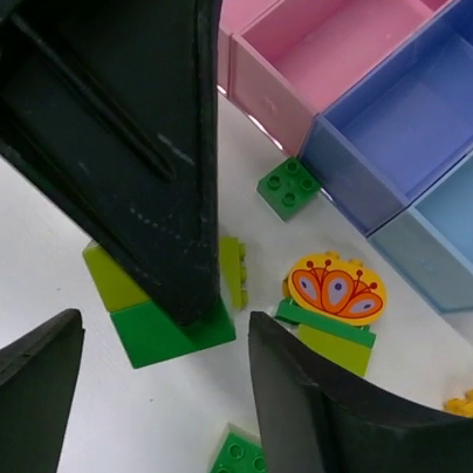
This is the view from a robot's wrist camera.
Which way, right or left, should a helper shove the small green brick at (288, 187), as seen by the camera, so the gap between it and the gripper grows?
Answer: right
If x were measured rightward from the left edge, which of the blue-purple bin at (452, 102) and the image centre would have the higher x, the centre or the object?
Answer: the object
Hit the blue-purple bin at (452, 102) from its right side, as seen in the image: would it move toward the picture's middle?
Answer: yes
